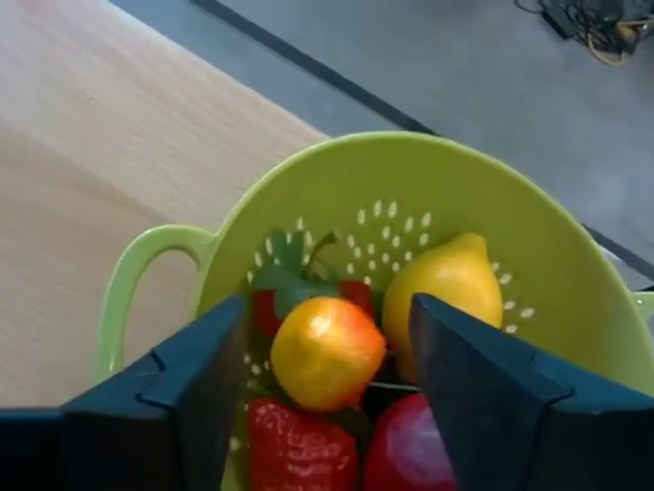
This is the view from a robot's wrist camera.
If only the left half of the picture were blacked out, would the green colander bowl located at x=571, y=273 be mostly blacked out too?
No.

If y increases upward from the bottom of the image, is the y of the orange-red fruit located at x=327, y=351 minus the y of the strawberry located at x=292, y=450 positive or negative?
Positive.

